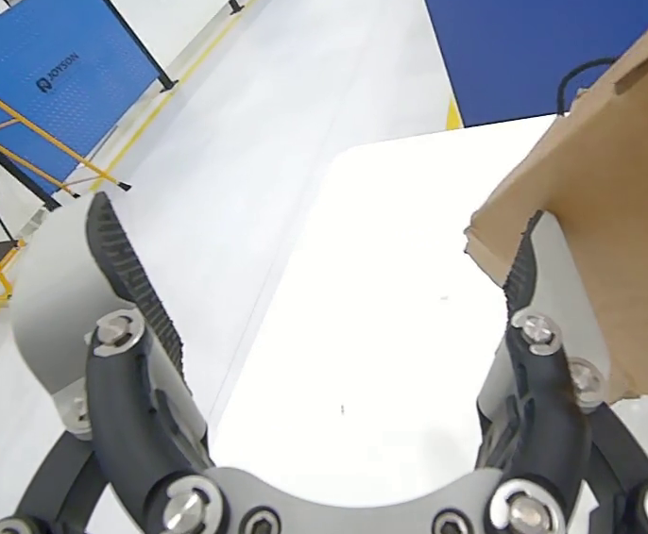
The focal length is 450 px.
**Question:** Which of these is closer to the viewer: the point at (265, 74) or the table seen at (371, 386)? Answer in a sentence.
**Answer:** Measured from the camera, the closer of the point at (265, 74) and the table seen at (371, 386) is the table seen at (371, 386).

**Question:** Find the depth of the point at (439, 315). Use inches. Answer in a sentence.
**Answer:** Looking through the camera, the point at (439, 315) is about 19 in away.

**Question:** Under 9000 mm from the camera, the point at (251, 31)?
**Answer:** Yes.

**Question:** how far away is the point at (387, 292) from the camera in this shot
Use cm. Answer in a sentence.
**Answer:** Measured from the camera, the point at (387, 292) is 54 cm away.

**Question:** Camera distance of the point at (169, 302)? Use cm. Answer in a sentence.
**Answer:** In this image, the depth of the point at (169, 302) is roughly 187 cm.

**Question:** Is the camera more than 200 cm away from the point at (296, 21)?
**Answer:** Yes.

